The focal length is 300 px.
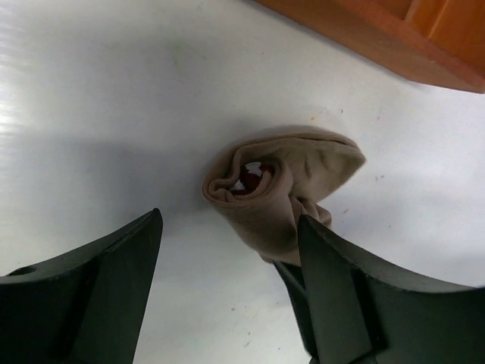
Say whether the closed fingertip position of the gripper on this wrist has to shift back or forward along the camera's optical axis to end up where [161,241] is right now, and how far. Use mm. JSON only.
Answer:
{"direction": "forward", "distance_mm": 24}

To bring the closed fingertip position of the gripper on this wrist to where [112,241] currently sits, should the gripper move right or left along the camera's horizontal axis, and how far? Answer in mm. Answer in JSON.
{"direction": "left", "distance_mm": 38}

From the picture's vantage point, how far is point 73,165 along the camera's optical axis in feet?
0.439

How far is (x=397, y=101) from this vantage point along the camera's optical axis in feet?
0.681

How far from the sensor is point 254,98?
0.518 feet

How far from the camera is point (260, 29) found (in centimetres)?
14.2

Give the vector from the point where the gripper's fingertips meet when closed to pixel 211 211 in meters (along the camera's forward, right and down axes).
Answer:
(0.030, -0.012, -0.001)

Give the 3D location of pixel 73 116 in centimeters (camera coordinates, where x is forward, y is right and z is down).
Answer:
(12.5, -7.1, -2.9)

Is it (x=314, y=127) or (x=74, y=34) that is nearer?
(x=74, y=34)

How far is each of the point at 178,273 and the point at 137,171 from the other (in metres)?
0.078

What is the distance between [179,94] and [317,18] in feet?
0.232

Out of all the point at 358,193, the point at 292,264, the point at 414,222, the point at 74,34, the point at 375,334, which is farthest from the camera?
the point at 414,222

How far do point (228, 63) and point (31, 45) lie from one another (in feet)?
0.262

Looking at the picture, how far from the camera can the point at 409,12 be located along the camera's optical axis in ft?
0.562

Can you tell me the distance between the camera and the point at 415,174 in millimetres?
259

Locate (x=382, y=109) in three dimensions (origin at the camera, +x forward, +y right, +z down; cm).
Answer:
(20.4, 9.7, -5.1)

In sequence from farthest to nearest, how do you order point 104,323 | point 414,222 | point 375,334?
point 414,222 > point 104,323 > point 375,334

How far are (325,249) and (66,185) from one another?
0.385 ft

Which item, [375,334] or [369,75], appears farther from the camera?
[369,75]

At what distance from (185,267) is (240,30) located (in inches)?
5.55

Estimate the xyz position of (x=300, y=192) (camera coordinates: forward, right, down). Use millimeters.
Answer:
(188, 37, 5)

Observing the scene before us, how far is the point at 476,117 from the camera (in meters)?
0.261

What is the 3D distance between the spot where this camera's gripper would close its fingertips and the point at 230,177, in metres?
0.024

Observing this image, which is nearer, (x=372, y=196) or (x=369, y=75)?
(x=369, y=75)

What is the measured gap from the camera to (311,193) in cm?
19.4

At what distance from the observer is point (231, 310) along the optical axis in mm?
232

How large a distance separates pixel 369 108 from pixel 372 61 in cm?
3.0
